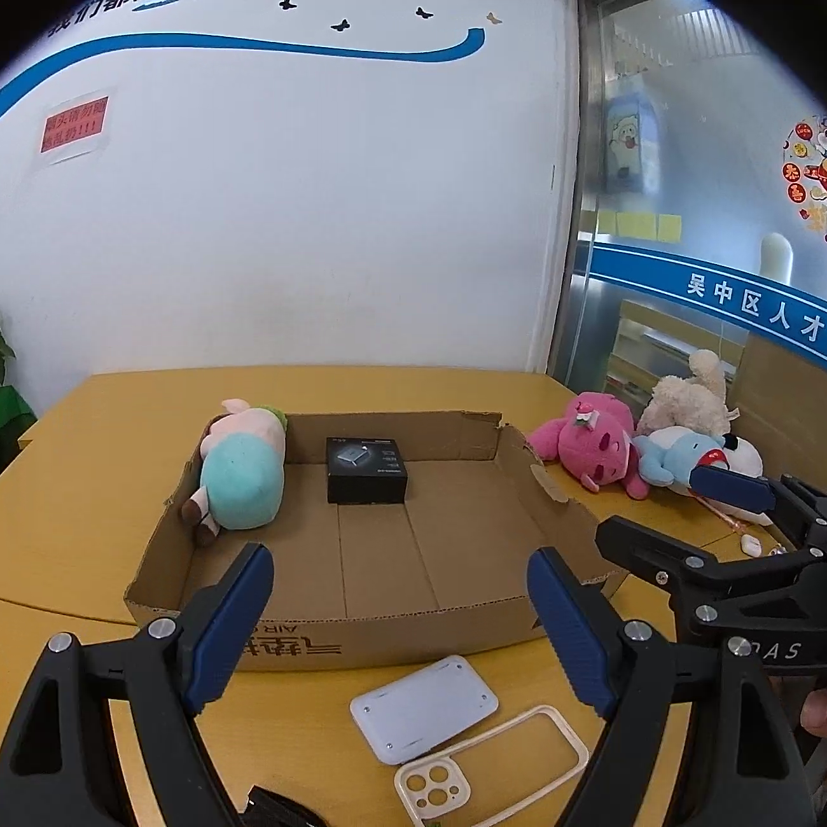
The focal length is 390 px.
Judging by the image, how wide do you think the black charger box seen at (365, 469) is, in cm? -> 9.8 cm
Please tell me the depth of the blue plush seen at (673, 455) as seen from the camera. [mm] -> Looks like 514 mm.
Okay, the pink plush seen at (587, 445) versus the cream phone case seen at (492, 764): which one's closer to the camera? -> It's the cream phone case.
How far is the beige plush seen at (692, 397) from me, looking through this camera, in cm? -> It's about 54.4 cm away.
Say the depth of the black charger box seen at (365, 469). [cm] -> Somewhere near 48.2 cm.
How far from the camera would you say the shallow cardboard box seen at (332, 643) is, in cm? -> I'd estimate 25.7 cm.
